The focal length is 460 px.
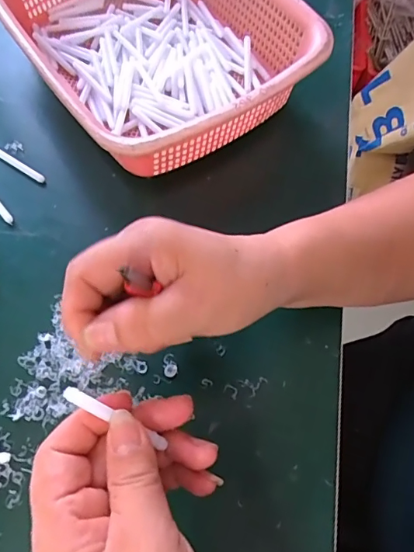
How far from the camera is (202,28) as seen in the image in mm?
445

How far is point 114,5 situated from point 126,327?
0.388 m

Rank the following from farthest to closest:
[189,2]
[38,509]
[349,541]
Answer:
[189,2] → [349,541] → [38,509]

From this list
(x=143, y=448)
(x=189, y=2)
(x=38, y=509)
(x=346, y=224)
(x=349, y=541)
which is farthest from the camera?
(x=189, y=2)

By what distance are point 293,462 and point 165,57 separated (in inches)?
14.66

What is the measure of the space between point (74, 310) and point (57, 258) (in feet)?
0.513

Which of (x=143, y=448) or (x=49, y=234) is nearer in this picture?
(x=143, y=448)

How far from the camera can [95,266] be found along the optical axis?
0.705 ft

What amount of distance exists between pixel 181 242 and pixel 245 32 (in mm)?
312

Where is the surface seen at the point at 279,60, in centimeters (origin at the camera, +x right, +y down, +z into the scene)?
(6.7, -20.1, 41.7)

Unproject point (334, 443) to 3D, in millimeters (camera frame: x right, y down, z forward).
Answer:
(85, 111, 311)

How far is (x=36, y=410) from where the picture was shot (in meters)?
0.314

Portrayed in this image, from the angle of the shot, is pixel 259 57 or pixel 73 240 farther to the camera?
pixel 259 57

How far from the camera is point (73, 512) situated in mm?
195

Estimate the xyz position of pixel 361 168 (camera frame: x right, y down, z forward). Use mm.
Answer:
(385, -271, 1135)

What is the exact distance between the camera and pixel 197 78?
1.367ft

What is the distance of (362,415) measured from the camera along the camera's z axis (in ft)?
1.327

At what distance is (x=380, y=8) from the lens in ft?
4.310

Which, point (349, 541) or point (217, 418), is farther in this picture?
point (349, 541)

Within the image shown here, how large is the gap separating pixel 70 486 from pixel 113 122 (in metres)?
0.302

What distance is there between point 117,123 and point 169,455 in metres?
0.283

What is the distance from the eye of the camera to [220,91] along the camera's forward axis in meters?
0.413

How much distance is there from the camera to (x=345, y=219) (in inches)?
11.89
